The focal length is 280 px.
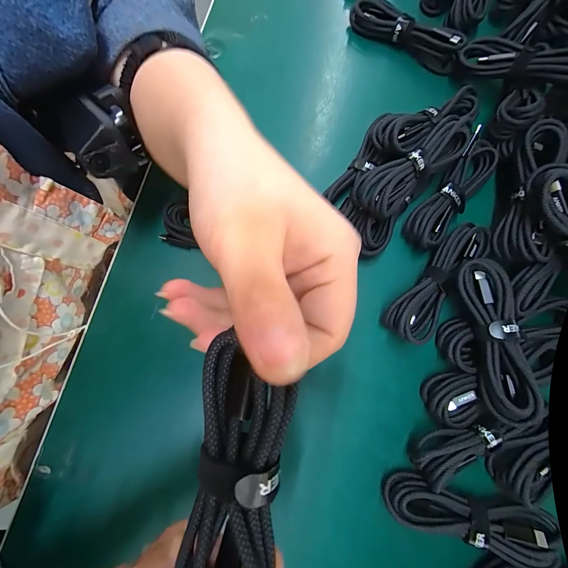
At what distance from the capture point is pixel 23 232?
0.544 feet

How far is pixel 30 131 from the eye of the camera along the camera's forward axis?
0.15 m

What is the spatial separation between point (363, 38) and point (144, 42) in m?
0.23

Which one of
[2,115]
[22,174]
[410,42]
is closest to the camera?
[2,115]

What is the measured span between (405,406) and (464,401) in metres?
0.04

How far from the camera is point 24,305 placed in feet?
0.58

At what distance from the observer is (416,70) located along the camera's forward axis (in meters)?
0.28

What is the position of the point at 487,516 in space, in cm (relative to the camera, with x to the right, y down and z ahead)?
(13.6, 15.5, 18.5)

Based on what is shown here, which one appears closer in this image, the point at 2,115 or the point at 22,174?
the point at 2,115

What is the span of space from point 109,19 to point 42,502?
1.061 feet

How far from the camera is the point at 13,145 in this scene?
152mm

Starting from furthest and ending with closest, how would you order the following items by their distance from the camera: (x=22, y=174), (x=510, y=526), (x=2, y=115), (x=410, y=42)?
(x=410, y=42)
(x=510, y=526)
(x=22, y=174)
(x=2, y=115)

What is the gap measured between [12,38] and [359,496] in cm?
34.3

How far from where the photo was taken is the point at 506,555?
0.18 m

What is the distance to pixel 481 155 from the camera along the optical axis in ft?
0.82

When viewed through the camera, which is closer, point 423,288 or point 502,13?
point 423,288

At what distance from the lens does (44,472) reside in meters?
0.20

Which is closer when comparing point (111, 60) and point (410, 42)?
point (111, 60)

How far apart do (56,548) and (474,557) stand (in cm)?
28.7

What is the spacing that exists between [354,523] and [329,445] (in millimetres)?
55

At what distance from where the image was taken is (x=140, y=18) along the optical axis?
0.17 m

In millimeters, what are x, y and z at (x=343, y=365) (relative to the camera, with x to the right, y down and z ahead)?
(48, 67, 226)

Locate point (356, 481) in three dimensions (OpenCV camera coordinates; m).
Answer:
(0.054, 0.148, 0.208)
